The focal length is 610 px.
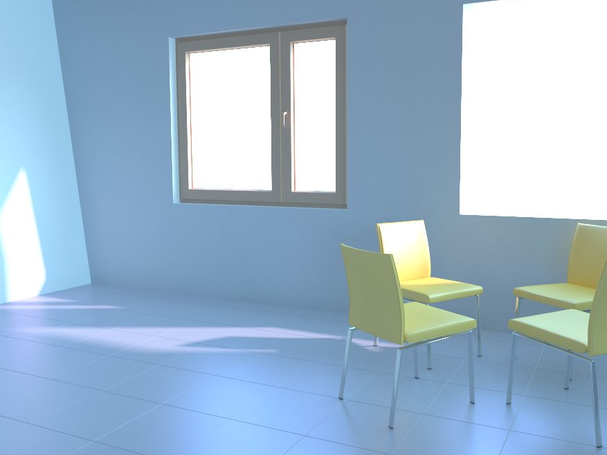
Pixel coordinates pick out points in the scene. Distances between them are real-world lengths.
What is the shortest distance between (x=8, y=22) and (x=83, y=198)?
148 cm

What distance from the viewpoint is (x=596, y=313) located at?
7.35 feet

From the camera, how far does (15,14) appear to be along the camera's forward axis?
15.9ft

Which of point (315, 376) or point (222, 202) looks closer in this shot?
point (315, 376)

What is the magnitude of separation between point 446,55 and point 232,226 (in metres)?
1.94

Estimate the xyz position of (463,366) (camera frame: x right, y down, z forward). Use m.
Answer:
(0.82, 0.71, 3.14)

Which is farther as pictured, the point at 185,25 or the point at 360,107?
the point at 185,25

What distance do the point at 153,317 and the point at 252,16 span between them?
2.19 metres

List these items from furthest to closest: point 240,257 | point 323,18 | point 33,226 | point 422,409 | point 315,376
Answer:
point 33,226 > point 240,257 > point 323,18 > point 315,376 > point 422,409

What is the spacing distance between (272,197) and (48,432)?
236 centimetres

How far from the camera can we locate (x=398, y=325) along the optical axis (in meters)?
2.43

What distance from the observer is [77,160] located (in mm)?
5235

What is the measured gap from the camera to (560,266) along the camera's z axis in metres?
3.52

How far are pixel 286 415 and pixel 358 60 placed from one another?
2.37m

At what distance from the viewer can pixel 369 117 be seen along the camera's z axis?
13.0ft

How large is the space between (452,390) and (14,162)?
3695 millimetres

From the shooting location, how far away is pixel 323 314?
13.7 feet

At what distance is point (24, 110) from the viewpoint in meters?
4.87

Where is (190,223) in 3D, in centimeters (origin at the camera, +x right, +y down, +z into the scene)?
(-87, -4, 474)

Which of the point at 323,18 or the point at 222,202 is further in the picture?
the point at 222,202

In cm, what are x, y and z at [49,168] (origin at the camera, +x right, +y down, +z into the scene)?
(-206, -48, 503)

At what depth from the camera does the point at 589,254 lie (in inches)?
128

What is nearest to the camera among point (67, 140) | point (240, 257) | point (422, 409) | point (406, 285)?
point (422, 409)
